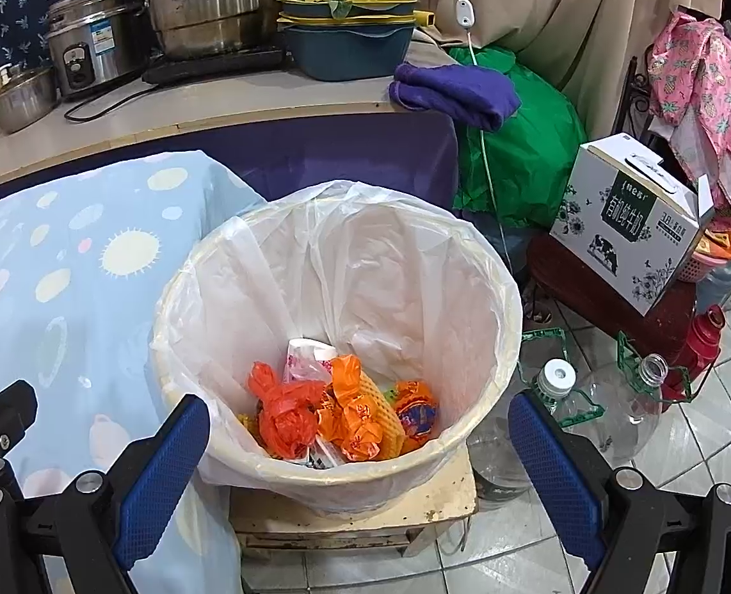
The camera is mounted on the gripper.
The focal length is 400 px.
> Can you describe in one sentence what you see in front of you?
My gripper is held open over a lined bin with some colourful wrappers and plastic in it, in a cluttered room with a patterned cloth, a counter of cookware, a printed carton and clear plastic bottles.
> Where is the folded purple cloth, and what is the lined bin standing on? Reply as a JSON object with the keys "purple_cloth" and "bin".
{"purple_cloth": "on the edge of the counter, next to the green bag", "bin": "on a small wooden stool"}
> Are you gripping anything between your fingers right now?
No, nothing is gripped.
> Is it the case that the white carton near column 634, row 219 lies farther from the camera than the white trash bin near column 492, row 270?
yes
